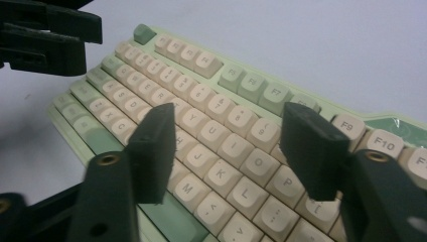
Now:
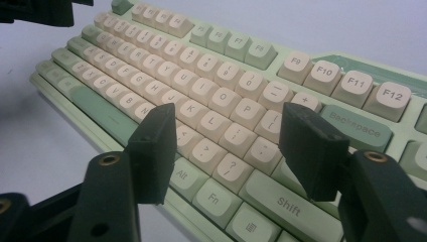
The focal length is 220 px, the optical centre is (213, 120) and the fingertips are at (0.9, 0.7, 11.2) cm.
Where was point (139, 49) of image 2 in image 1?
[162, 90]
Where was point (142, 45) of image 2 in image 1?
[166, 85]
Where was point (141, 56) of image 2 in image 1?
[164, 99]
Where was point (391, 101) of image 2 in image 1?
out of view
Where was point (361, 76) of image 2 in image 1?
out of view
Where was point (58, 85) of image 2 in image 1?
[74, 125]
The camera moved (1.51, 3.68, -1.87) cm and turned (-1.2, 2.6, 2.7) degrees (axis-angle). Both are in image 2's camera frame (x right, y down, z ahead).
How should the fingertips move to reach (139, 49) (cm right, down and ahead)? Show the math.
In image 1: (162, 90)
Lens distortion: small
Without the rotation = (162, 90) rotated by (1.2, -2.6, -2.7) degrees = (150, 88)
Parallax in y = 88 - 49 = 39 px
Pixels from centre = 88 - 120 = -32 px
Depth = (focal length · move down - pixels from centre · move ahead) / parallax = (220 · 3.68 - (-32) · (-1.87)) / 39 = (809.6 - 59.84) / 39 = 749.76 / 39 = 19.2 cm
Right of the camera = (x - centre x) · depth / focal length = (139 - 213) · 19.2 / 220 = -6.5 cm
Down from the camera = (y - centre y) · depth / focal length = (49 - 120) · 19.2 / 220 = -6.2 cm
Offset = (right, down, depth) - fingertips = (-6.5, -6.2, 19.2) - (0.9, 0.7, 11.2) = (-7.4, -6.9, 8.0) cm
Between the fingers? no
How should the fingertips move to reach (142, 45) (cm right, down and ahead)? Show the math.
In image 1: (166, 85)
Lens distortion: small
Without the rotation = (166, 85) rotated by (1.2, -2.6, -2.7) degrees = (154, 82)
Parallax in y = 82 - 45 = 37 px
Pixels from centre = 82 - 120 = -38 px
Depth = (focal length · move down - pixels from centre · move ahead) / parallax = (220 · 3.68 - (-38) · (-1.87)) / 37 = (809.6 - 71.06) / 37 = 738.54 / 37 = 20.0 cm
Right of the camera = (x - centre x) · depth / focal length = (142 - 213) · 20.0 / 220 = -6.5 cm
Down from the camera = (y - centre y) · depth / focal length = (45 - 120) · 20.0 / 220 = -6.8 cm
Offset = (right, down, depth) - fingertips = (-6.5, -6.8, 20.0) - (0.9, 0.7, 11.2) = (-7.4, -7.5, 8.8) cm
Between the fingers? no
